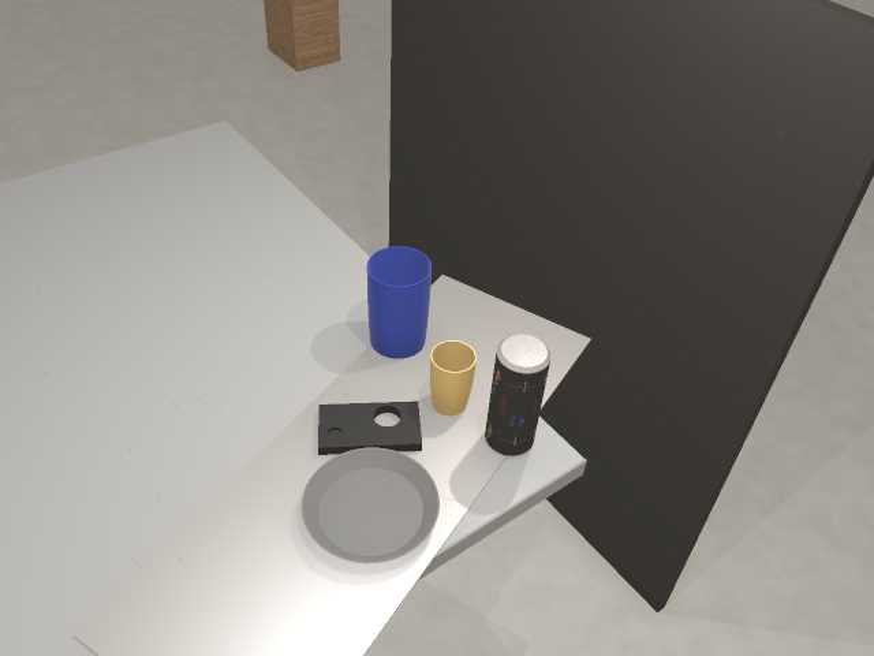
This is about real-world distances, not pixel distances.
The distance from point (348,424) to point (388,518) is 0.121 m.
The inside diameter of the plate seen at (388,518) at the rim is 0.130 m.
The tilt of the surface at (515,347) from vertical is 90°.
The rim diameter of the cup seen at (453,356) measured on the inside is 0.046 m.
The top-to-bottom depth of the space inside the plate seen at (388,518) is 0.014 m.
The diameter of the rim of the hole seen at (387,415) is 0.030 m.
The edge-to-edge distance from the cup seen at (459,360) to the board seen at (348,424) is 0.016 m.
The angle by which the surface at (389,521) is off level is 0°.
